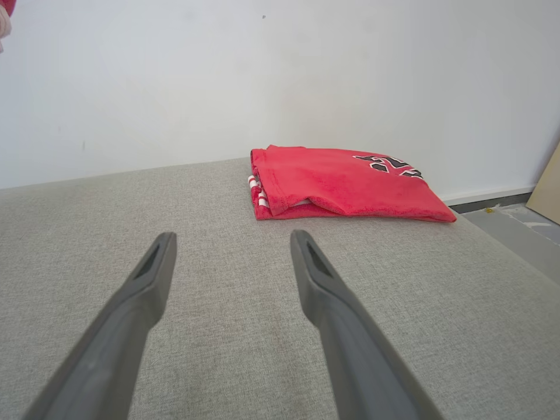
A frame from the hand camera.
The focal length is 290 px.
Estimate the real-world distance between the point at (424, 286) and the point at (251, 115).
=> 496mm
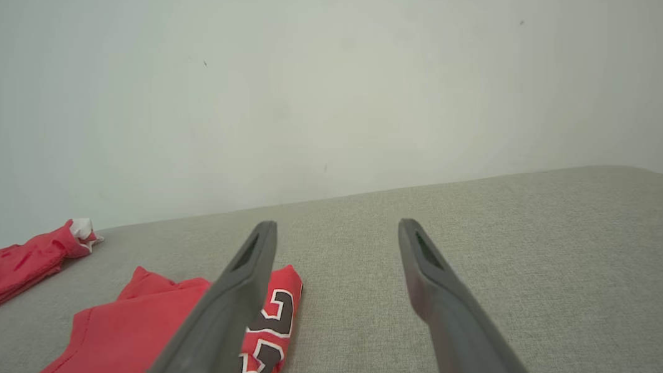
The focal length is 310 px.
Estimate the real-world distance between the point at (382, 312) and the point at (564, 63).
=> 558mm
